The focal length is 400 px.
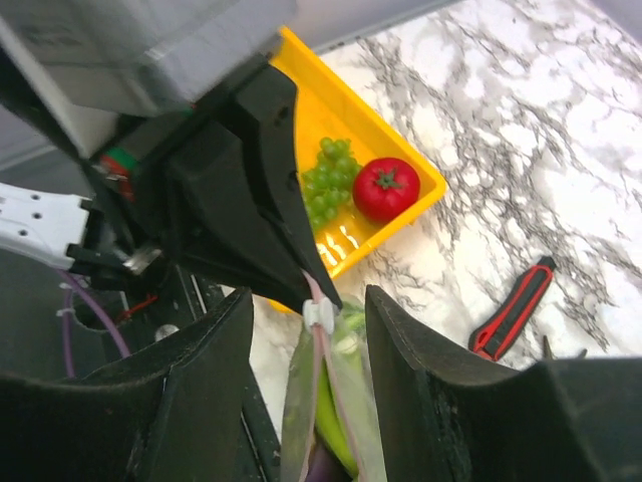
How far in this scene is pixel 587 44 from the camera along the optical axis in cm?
59.7

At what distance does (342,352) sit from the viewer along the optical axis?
0.572 feet

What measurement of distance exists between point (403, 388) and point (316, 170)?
444 mm

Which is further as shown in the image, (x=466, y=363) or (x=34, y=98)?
(x=34, y=98)

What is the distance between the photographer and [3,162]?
0.58 meters

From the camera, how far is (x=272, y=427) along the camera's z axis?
43.8 cm

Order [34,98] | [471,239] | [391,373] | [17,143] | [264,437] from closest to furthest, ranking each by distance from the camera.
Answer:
[391,373] → [34,98] → [264,437] → [471,239] → [17,143]

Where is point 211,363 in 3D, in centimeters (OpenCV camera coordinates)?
(-2.6, 2.8, 9.1)

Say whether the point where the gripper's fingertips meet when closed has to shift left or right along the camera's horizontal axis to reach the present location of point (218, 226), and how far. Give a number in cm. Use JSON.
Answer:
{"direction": "left", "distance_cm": 2.9}

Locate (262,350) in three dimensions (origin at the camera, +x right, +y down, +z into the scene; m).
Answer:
(-0.072, 0.127, 0.465)

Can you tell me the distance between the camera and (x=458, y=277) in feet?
1.58

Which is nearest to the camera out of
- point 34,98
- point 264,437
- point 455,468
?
point 455,468

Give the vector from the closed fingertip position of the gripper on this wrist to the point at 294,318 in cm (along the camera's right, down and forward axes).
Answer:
(-2.9, 7.1, 32.6)

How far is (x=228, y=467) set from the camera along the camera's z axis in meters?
0.11

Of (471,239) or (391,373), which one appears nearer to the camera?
(391,373)

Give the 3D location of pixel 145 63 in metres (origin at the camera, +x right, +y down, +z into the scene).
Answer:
(-0.027, -0.027, 0.060)

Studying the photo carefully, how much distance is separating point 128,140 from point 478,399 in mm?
106

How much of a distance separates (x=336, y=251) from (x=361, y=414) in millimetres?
332

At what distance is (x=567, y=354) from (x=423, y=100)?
1.261 ft

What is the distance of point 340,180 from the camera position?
0.49 m

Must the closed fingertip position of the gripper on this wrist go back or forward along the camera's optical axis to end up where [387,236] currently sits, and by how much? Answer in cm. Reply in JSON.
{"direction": "forward", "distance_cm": 29.3}

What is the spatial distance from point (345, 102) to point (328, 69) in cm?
5.2

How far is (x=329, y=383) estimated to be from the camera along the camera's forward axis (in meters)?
0.17

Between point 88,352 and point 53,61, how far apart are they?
0.49 meters

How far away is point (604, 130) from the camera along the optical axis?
543 mm

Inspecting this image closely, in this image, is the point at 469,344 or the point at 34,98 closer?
the point at 34,98

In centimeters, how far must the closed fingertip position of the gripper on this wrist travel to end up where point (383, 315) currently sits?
4.5
